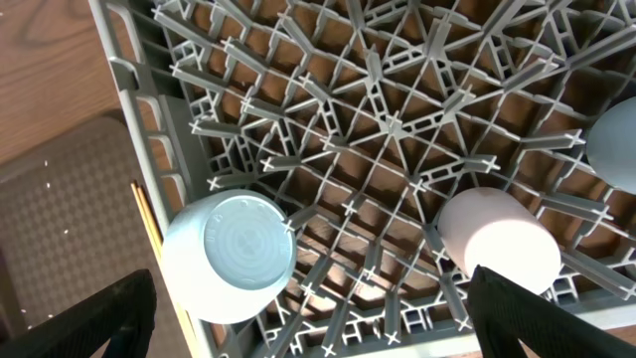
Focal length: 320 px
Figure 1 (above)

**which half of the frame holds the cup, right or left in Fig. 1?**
right

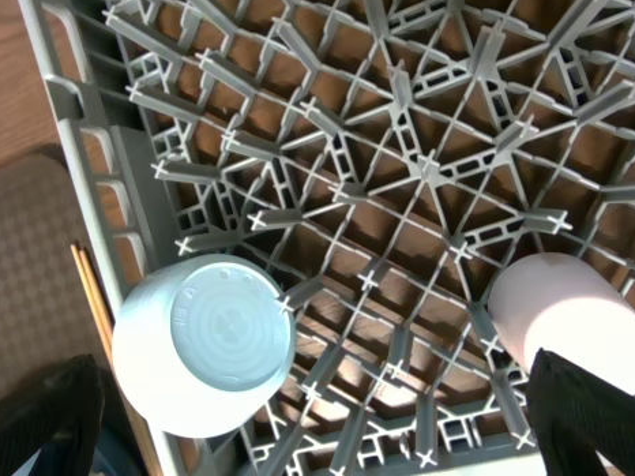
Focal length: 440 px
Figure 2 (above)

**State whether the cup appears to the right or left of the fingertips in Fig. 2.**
right

